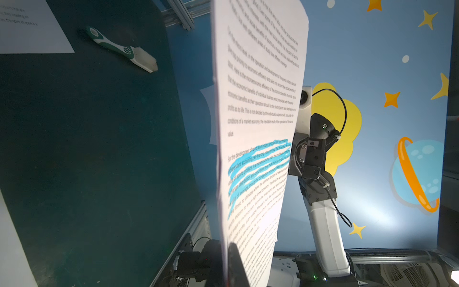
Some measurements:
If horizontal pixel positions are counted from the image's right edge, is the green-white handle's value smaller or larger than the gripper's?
Larger.
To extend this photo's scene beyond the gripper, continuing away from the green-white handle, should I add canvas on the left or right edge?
Right.
